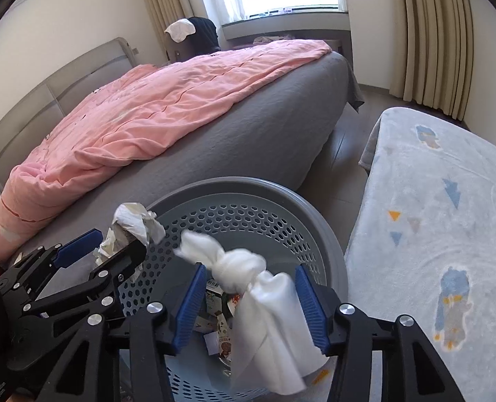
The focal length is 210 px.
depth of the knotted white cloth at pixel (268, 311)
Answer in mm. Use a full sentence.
Relative to the camera, the knotted white cloth at pixel (268, 311) sits at a depth of 113 mm.
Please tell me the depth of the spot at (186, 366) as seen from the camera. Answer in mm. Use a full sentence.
From where the picture was taken, the spot at (186, 366) is about 233 mm away.
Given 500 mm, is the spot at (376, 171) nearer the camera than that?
yes
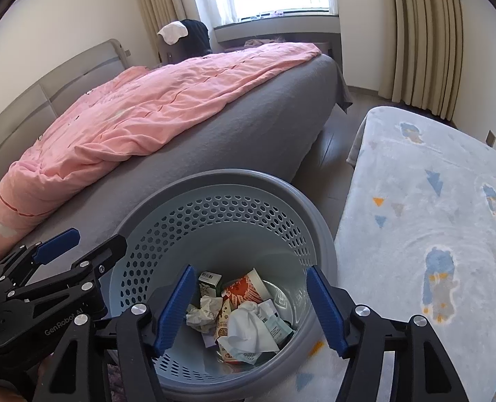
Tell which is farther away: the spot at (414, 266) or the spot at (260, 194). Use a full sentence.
Between the spot at (260, 194) and the spot at (414, 266), the one that lies farther from the camera is the spot at (260, 194).
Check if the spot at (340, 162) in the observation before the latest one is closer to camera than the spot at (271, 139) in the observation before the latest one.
no
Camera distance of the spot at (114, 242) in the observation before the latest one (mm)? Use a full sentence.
The camera depth at the spot at (114, 242) in the observation before the latest one is 132 mm.
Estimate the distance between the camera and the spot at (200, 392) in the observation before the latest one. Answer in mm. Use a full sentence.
The spot at (200, 392) in the observation before the latest one is at a depth of 148 mm.
